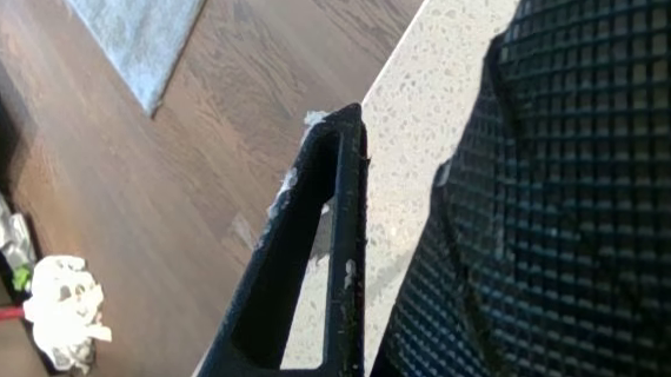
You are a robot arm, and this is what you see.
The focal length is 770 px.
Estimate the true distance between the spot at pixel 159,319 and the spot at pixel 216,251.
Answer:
0.35 m
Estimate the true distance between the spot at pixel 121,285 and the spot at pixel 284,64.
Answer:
0.97 m
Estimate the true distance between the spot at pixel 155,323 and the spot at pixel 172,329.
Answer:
0.08 m
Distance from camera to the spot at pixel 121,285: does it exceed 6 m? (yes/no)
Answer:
no
